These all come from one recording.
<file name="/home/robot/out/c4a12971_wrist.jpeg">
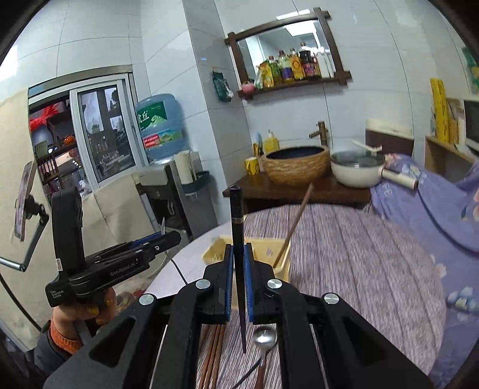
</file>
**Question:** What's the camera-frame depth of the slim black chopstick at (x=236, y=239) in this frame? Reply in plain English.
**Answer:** The camera sees the slim black chopstick at (x=236, y=239) at a depth of 111 mm.

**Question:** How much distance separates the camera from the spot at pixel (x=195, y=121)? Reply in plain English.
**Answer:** The picture puts the spot at pixel (x=195, y=121) at a depth of 1001 mm.

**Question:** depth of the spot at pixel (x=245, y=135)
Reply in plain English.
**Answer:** The camera is separated from the spot at pixel (x=245, y=135) by 1250 mm.

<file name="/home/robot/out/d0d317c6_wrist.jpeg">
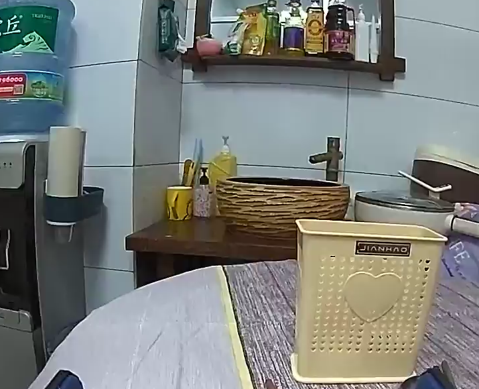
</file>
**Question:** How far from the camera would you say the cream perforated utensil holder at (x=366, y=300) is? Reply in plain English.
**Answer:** The estimated depth of the cream perforated utensil holder at (x=366, y=300) from the camera is 354 mm.

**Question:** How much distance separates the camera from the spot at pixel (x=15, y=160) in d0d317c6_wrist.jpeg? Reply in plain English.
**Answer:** Seen from the camera, the spot at pixel (x=15, y=160) in d0d317c6_wrist.jpeg lies at a depth of 827 mm.

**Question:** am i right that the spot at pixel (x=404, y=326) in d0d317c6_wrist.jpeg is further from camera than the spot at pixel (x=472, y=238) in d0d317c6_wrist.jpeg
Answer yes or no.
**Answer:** no

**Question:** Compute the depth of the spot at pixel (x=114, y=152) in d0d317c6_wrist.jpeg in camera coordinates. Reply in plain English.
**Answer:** In camera coordinates, the spot at pixel (x=114, y=152) in d0d317c6_wrist.jpeg has a depth of 1090 mm.

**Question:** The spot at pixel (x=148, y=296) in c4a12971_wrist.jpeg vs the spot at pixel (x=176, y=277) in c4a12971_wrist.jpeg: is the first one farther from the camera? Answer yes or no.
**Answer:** no

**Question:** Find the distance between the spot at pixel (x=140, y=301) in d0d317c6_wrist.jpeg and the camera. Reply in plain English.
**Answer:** The camera sees the spot at pixel (x=140, y=301) in d0d317c6_wrist.jpeg at a depth of 568 mm.

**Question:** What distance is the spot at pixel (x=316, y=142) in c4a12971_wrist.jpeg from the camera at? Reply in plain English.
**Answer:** The estimated depth of the spot at pixel (x=316, y=142) in c4a12971_wrist.jpeg from the camera is 1079 mm.

